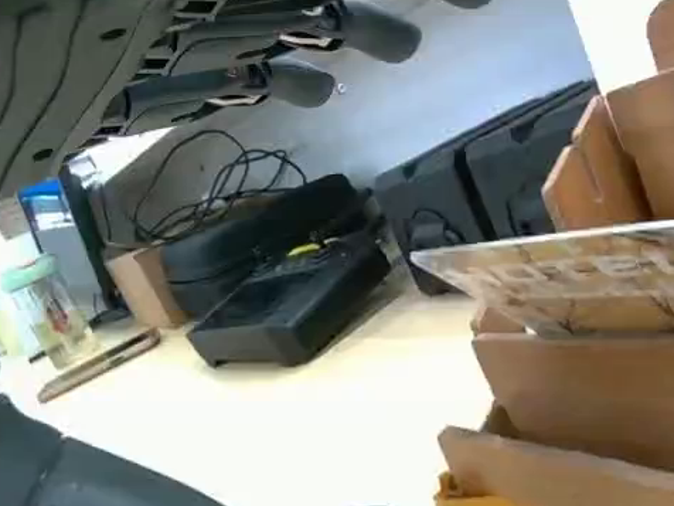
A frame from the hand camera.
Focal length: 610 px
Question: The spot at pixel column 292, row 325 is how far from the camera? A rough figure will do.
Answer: Depth: 45 cm.

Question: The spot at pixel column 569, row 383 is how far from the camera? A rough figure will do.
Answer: Depth: 13 cm.

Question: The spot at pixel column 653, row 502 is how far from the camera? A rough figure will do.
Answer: Depth: 9 cm.

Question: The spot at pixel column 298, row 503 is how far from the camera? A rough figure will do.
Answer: Depth: 28 cm.

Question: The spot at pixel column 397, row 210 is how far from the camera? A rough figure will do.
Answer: Depth: 44 cm.

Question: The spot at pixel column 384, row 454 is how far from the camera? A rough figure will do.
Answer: Depth: 28 cm.

